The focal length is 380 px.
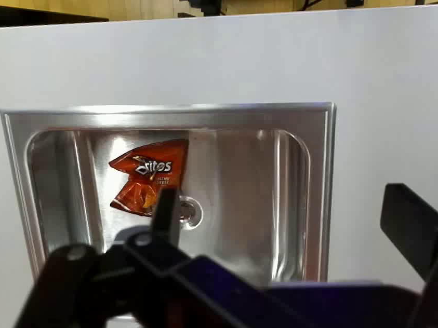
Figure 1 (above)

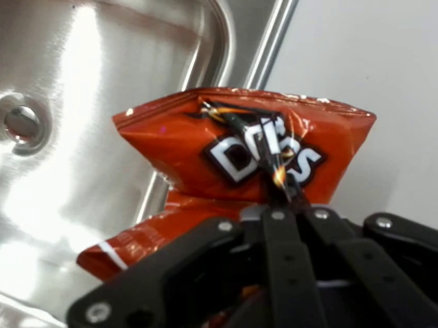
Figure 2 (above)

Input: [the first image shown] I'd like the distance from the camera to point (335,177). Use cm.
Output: 52.1
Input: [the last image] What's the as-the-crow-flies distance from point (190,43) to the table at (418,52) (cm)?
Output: 19.6
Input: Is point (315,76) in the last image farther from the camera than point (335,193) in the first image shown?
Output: no
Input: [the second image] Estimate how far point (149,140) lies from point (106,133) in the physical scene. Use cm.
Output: 25.5
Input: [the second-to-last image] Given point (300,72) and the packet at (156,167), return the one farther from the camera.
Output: packet at (156,167)
